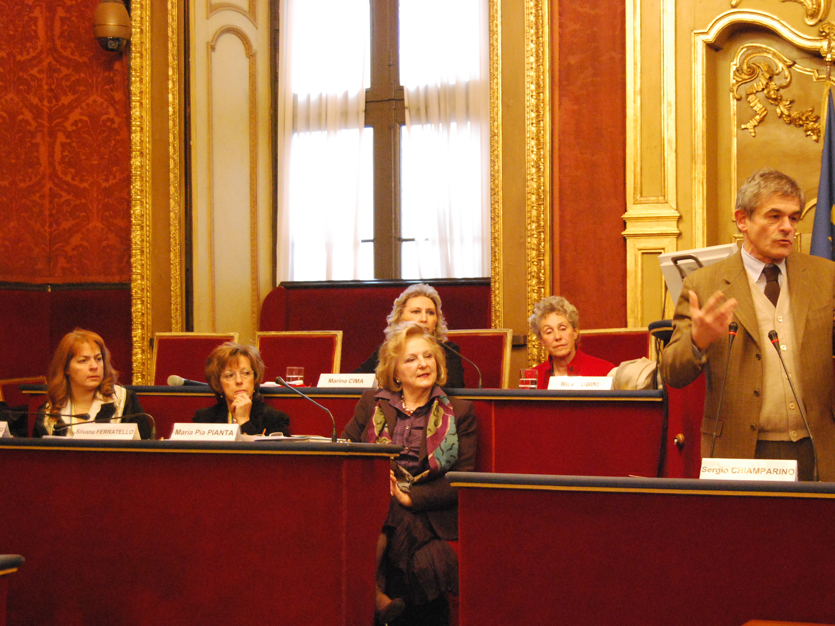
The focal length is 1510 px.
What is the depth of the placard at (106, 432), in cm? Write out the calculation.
Endpoints: (73, 431), (139, 431)
Physical span ≈ 25.6 cm
Apparent span = 139 − 73 = 66 px
Distance = focal length × physical span ÷ apparent span = 1510 × 25.6 ÷ 66 = 585.7 cm
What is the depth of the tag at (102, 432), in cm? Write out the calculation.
Endpoints: (73, 431), (138, 431)
Physical span ≈ 25.4 cm
Apparent span = 138 − 73 = 65 px
Distance = focal length × physical span ÷ apparent span = 1510 × 25.4 ÷ 65 = 590.1 cm
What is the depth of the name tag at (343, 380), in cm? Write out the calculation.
Endpoints: (318, 380), (376, 380)
Physical span ≈ 26.9 cm
Apparent span = 376 − 318 = 58 px
Distance = focal length × physical span ÷ apparent span = 1510 × 26.9 ÷ 58 = 700.3 cm
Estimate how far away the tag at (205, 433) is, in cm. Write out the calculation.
Endpoints: (171, 431), (241, 432)
Physical span ≈ 23.4 cm
Apparent span = √((241 − 171)² + (432 − 431)²) = 70 px
Distance = focal length × physical span ÷ apparent span = 1510 × 23.4 ÷ 70 = 504.8 cm
